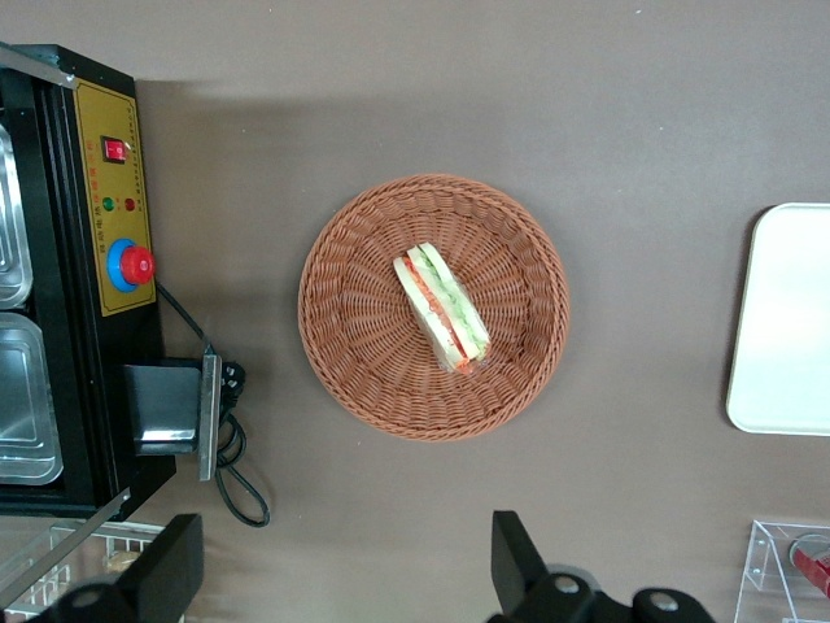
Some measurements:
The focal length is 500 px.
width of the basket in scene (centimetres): 29.3
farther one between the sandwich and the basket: basket
